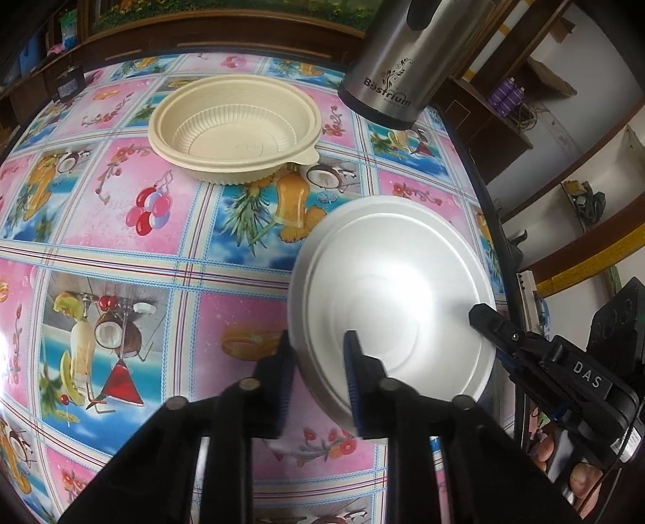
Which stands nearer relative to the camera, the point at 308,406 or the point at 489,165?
the point at 308,406

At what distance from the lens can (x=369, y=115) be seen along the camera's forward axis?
0.902ft

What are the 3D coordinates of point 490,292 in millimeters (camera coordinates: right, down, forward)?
(128, 14, 154)

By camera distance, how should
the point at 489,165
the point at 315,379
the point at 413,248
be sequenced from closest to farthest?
the point at 315,379 → the point at 413,248 → the point at 489,165

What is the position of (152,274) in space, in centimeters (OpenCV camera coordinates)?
(-11.4, 0.1, 14.2)

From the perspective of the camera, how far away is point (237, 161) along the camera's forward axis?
5.38 inches

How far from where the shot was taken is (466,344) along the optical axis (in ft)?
0.497

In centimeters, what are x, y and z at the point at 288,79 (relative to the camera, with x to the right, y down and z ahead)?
(-4.4, -27.8, 27.4)

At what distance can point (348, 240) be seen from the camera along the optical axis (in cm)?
14.6

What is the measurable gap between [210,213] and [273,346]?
107mm

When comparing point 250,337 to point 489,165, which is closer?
point 250,337

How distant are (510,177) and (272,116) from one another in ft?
4.979

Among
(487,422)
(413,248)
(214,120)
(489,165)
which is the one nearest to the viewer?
(487,422)

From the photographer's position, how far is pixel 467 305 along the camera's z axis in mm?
161

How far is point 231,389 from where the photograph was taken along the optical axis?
73 millimetres

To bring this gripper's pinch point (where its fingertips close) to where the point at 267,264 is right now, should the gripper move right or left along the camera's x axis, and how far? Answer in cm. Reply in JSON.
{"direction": "left", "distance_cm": 3.6}

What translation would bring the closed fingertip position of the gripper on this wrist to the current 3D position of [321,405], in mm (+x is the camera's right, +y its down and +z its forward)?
(1, 26, -28)

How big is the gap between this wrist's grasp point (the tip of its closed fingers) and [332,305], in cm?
2.5

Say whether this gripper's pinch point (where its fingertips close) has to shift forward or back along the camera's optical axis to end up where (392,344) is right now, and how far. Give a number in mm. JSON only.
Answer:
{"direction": "forward", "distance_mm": 36}

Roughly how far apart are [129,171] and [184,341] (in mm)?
162

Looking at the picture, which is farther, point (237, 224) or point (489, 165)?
point (489, 165)

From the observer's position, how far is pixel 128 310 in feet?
0.421

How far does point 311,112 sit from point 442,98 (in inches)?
44.36

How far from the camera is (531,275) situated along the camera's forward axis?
826mm

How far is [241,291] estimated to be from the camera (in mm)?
158

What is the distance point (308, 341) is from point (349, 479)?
119 mm

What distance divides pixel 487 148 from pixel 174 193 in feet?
4.622
